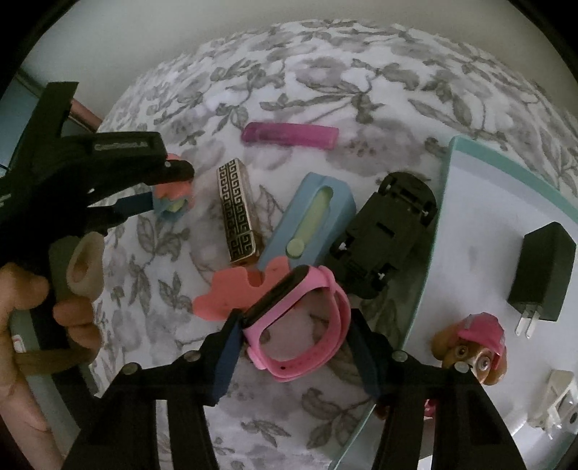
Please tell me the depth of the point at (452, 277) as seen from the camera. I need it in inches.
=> approx. 4.2 inches
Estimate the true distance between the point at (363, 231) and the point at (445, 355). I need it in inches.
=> approx. 3.1 inches
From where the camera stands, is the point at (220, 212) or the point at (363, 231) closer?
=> the point at (363, 231)
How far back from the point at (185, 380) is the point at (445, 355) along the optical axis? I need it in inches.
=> approx. 0.8 inches
